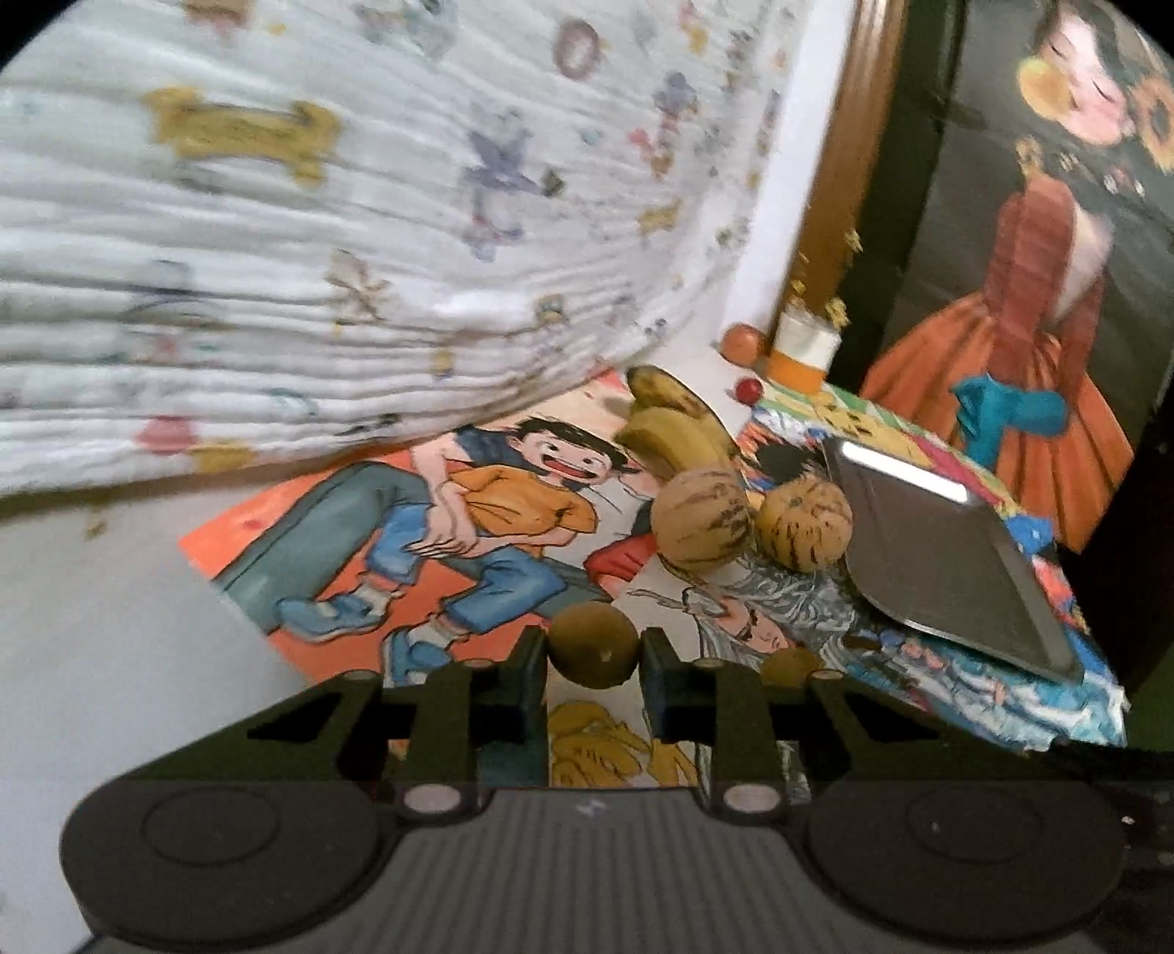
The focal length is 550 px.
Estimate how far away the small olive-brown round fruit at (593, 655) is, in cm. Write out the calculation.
Physical size: about 2.2 cm
Edges: (593, 601), (593, 689)
Apparent size = 689 - 601 = 88 px
Distance from the camera = focal length * physical size / apparent size = 550 * 2.2 / 88 = 13.8 cm
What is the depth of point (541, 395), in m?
0.370
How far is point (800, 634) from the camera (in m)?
0.246
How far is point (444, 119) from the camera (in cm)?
17.3
